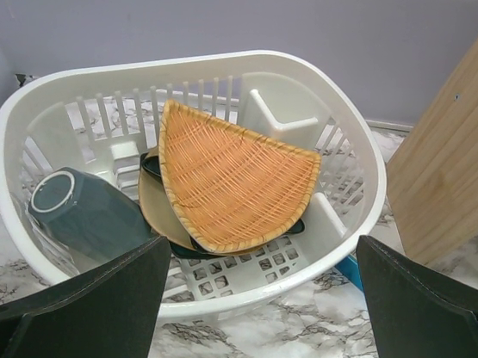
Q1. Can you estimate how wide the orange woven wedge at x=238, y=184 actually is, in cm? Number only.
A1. 18.2

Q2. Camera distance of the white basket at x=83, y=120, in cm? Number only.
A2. 42.5

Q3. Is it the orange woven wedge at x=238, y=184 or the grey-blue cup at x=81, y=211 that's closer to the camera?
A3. grey-blue cup

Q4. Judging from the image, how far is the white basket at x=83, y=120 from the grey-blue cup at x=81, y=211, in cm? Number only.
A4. 16.2

